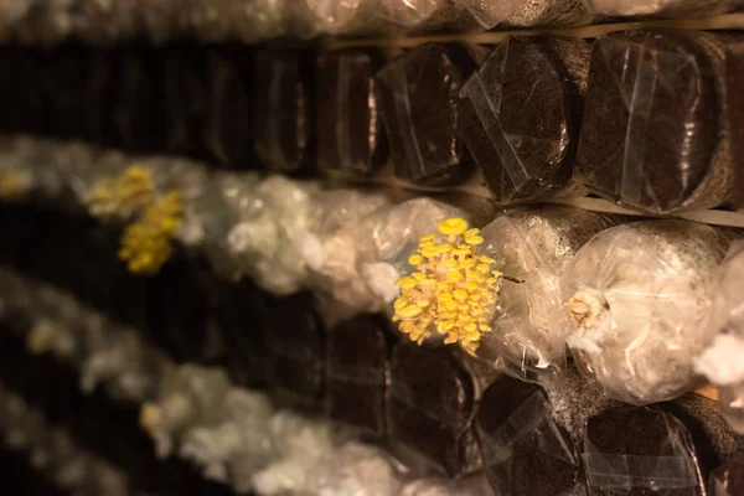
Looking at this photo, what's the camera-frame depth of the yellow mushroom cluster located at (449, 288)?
The yellow mushroom cluster located at (449, 288) sits about 638mm away.

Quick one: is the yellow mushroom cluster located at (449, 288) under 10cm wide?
yes

